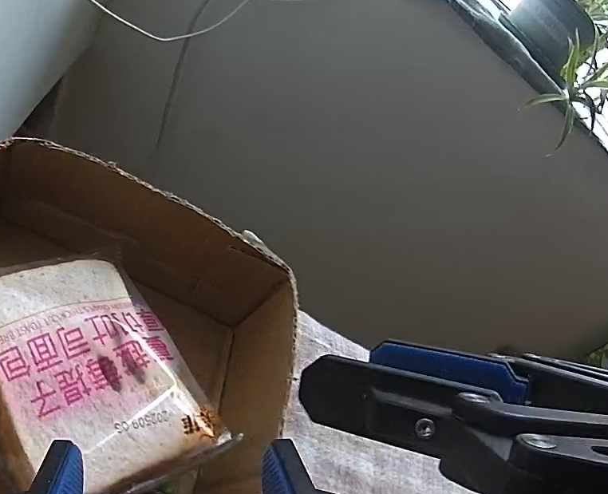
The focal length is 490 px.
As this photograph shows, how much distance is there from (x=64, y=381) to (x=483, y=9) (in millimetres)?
627

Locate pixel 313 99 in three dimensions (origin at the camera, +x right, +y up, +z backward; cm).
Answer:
(2.0, 19.5, -63.3)

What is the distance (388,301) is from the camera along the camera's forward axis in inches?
35.79

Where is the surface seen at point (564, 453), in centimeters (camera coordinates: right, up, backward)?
(4.6, -3.1, -7.0)

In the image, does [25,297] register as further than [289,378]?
No

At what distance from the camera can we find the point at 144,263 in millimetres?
253

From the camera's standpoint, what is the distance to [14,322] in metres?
0.162

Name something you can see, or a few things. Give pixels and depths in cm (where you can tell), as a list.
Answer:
- cardboard box (249,370): 23.9 cm
- plant (592,27)

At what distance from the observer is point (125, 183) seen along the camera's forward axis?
0.221 metres

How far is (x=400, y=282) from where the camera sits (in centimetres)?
87.1

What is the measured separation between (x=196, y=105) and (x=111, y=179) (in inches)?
17.99

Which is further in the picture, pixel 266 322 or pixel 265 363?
pixel 266 322

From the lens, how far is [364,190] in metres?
0.736

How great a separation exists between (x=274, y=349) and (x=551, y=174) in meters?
0.629

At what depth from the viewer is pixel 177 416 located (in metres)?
0.176

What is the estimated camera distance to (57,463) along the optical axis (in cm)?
8.9

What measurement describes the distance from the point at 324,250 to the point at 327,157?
7.36 inches

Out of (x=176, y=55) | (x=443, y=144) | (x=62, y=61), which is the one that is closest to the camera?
(x=62, y=61)
